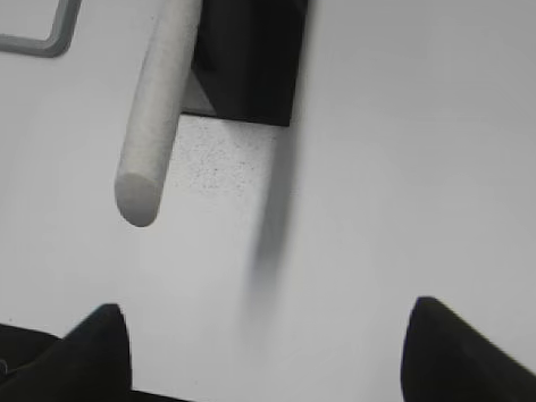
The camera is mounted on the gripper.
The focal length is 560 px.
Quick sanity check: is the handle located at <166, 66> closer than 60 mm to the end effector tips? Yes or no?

no

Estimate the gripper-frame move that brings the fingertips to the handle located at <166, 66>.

39 mm left, then 40 mm up, then 135 mm forward

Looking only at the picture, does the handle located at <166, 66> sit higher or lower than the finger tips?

higher

